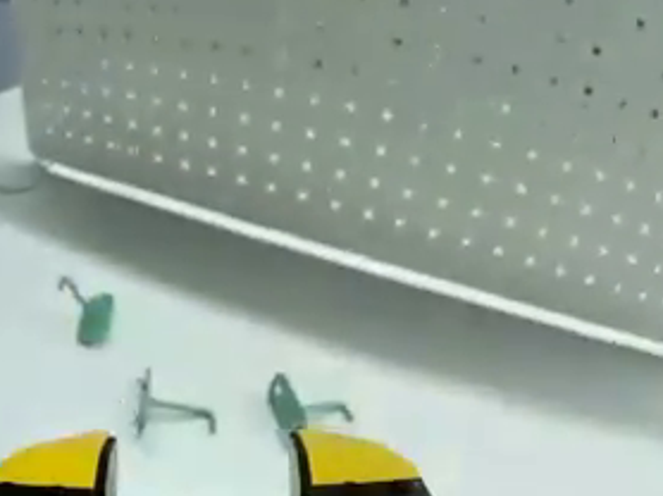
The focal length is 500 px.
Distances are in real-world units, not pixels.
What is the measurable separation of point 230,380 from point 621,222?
0.932 feet

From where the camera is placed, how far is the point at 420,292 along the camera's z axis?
38.9 centimetres

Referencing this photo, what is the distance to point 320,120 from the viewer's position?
344mm

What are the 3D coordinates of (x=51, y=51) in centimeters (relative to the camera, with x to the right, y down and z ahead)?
(-24.1, -17.4, 37.1)

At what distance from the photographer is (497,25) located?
278 millimetres

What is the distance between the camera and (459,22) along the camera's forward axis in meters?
0.28

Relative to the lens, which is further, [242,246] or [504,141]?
[242,246]

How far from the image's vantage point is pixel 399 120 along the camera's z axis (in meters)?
0.33

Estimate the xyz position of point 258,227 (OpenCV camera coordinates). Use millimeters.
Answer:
(-59, -17, 412)

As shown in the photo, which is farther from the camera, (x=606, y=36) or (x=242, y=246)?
(x=242, y=246)

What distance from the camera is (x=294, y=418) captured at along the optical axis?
0.26m

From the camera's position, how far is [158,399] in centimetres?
27.0

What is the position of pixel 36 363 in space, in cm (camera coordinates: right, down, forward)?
(-17.6, 7.6, 26.7)

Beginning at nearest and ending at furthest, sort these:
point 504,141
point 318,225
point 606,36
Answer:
point 606,36, point 504,141, point 318,225

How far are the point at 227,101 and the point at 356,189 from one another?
0.376 ft

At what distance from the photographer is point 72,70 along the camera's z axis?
37.7 centimetres

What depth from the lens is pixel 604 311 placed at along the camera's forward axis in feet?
1.17

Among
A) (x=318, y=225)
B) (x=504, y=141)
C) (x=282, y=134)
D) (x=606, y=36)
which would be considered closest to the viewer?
(x=606, y=36)

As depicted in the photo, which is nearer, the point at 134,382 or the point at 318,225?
the point at 134,382

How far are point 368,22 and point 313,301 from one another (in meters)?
0.19

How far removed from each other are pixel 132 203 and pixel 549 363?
372mm

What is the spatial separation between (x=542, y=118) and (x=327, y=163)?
0.510 ft

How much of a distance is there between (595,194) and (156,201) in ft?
1.18
